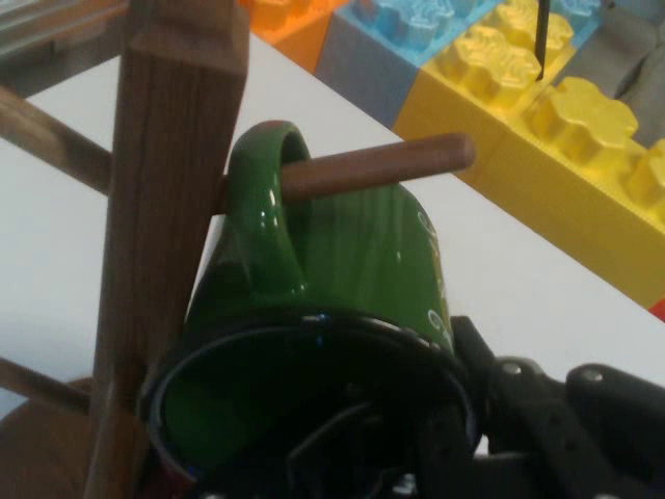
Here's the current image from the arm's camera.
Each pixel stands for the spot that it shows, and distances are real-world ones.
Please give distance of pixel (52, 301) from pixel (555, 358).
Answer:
approx. 37.4 cm
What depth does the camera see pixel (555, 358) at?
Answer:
approx. 50.3 cm
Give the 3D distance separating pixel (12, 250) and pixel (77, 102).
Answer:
approx. 15.3 cm
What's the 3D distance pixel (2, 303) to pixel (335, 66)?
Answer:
approx. 65.6 cm
